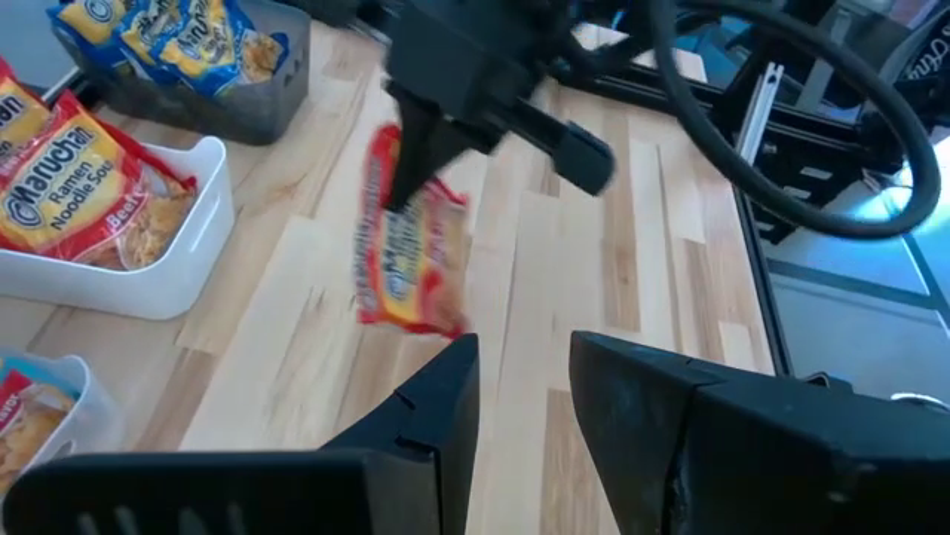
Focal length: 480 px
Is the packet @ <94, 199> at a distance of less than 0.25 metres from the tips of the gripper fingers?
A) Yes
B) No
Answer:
B
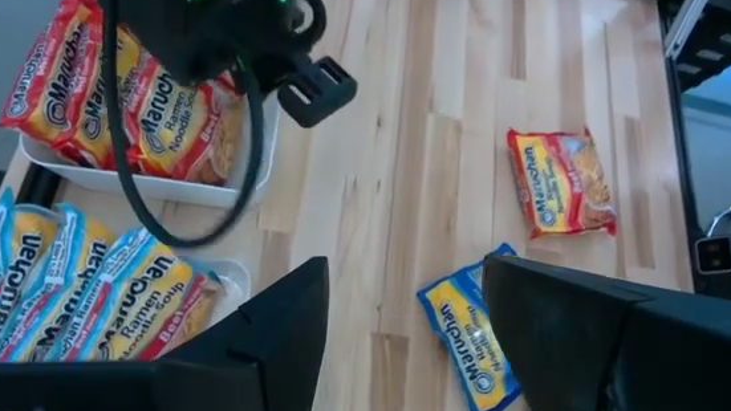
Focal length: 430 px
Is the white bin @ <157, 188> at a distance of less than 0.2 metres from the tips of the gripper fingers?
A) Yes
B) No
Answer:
B
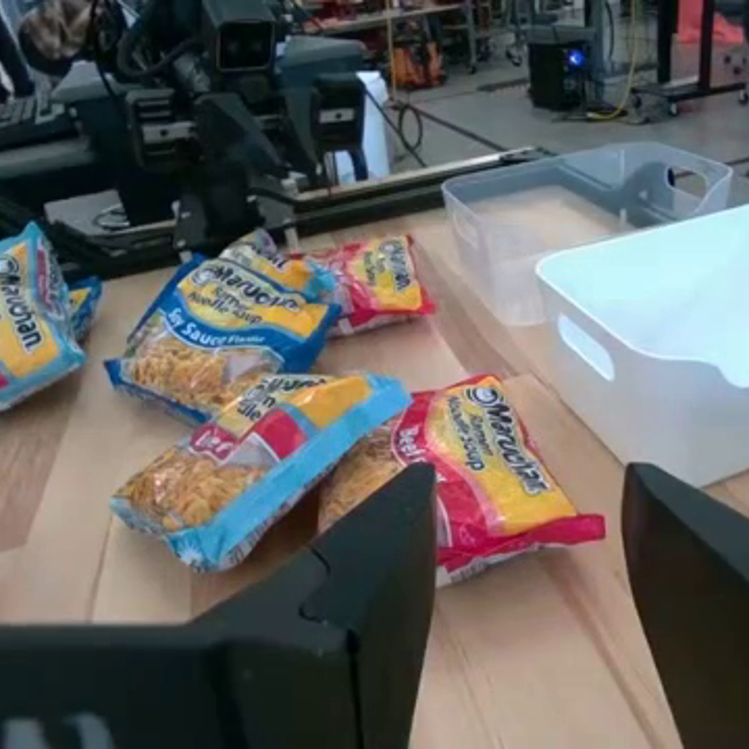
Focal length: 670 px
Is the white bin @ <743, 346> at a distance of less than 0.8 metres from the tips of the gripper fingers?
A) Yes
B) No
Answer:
A
